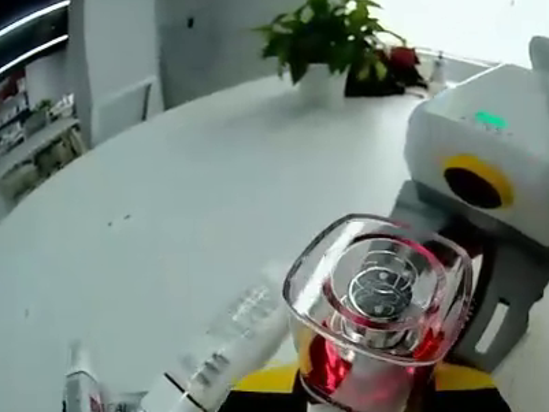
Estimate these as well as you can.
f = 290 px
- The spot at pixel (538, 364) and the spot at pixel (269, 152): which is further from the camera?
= spot at pixel (269, 152)
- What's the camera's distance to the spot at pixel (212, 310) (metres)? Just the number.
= 0.257
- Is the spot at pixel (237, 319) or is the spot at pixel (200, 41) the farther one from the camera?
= spot at pixel (200, 41)
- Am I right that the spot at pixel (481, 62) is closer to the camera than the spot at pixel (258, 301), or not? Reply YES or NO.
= NO
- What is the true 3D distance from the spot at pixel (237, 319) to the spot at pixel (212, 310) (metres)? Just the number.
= 0.049
